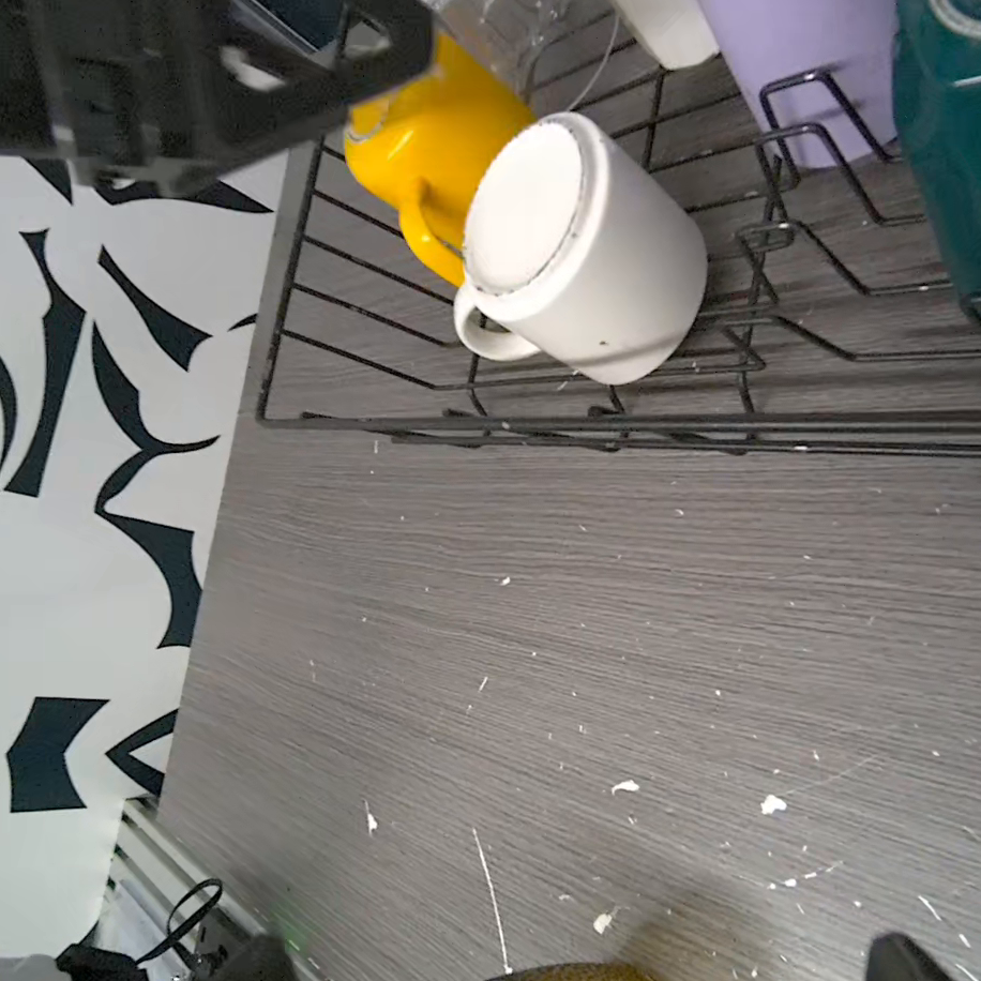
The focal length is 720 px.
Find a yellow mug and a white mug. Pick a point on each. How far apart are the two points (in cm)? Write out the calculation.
Yellow mug: at (424, 141), depth: about 34.0 cm
White mug: at (580, 244), depth: about 27.4 cm
Offset in the image plane: about 10.3 cm
Depth offset = 34.0 - 27.4 = 6.6 cm
Distance = sqrt(offset in the image plane^2 + depth offset^2) = sqrt(10.3^2 + 6.6^2) = 12.2 cm
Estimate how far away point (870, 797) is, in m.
0.275
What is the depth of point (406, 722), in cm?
45.4
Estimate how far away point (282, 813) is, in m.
0.526
